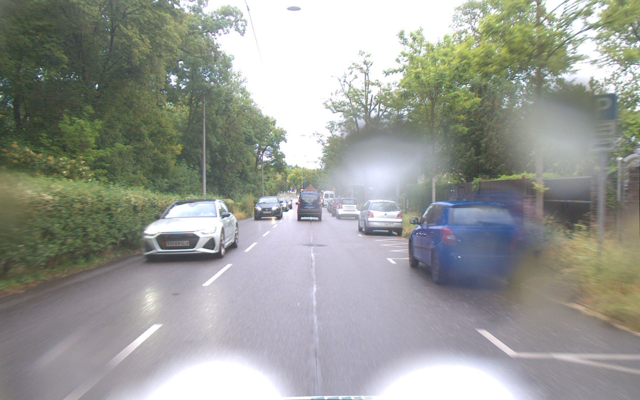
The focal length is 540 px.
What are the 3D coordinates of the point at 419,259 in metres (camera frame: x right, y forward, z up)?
(2.10, 11.94, -1.32)

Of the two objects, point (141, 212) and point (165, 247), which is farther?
point (141, 212)

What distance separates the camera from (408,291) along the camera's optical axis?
8.98 m

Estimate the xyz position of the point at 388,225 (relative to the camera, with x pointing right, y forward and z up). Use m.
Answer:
(2.67, 22.69, -1.14)

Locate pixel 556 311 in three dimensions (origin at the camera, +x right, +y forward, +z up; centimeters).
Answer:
(325, 756, -154)

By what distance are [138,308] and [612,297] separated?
649 cm

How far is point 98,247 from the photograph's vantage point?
41.1 ft

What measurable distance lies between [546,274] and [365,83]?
4061 cm

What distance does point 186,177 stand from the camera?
156ft

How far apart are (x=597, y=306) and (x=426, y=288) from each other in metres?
2.76

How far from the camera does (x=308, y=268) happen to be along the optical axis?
37.9ft

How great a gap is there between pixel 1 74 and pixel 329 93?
94.9 feet

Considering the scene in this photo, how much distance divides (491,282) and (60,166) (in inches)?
771

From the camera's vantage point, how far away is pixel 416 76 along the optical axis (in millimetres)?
19906

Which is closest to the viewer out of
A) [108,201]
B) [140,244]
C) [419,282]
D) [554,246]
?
[419,282]

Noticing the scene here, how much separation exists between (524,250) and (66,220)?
8.86m

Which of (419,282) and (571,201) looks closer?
(419,282)

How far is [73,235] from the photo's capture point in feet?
37.0

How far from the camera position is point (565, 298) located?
8.44 m

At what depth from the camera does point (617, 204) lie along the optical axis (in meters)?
15.3

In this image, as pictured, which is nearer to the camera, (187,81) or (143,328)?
(143,328)

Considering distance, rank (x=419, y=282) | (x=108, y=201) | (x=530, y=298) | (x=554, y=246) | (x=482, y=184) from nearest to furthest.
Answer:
(x=530, y=298) < (x=419, y=282) < (x=554, y=246) < (x=108, y=201) < (x=482, y=184)

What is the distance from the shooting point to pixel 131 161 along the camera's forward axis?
39634mm
